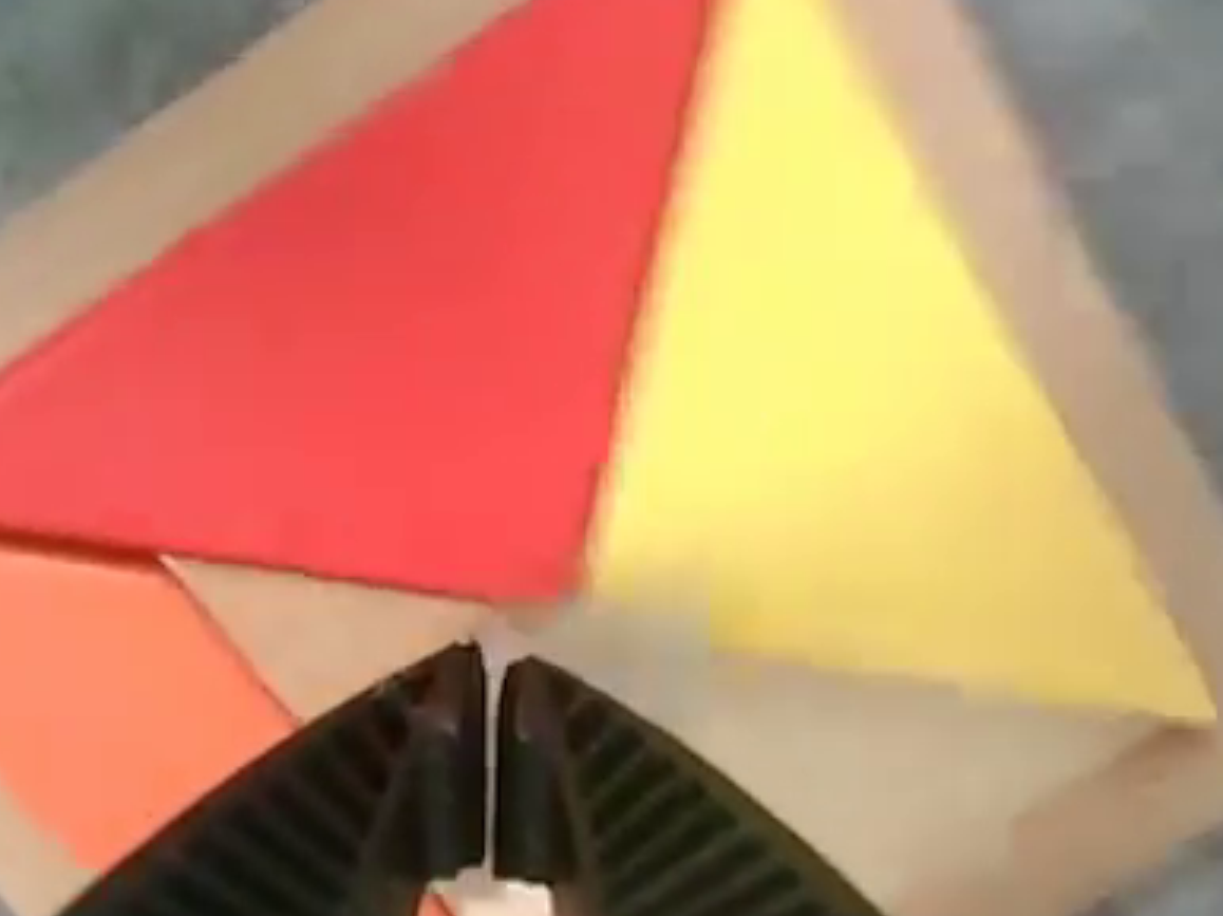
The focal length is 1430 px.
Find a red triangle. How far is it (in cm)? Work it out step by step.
Position in the image: (356, 381)
Edges: (282, 174), (570, 585)
Size in the image = √((570 − 282)² + (585 − 174)²) = 502 px
Real size ≈ 4.5 cm
Depth = focal length × real size / size in the image = 1430 × 4.5 / 502 = 12.8 cm
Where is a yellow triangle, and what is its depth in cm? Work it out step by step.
Position in the image: (850, 480)
Edges: (597, 525), (993, 306)
Size in the image = √((993 − 597)² + (525 − 306)²) = 453 px
Real size ≈ 4.2 cm
Depth = focal length × real size / size in the image = 1430 × 4.2 / 453 = 13.3 cm
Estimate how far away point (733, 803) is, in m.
0.108
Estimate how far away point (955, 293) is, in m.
0.132
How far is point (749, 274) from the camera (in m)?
0.130
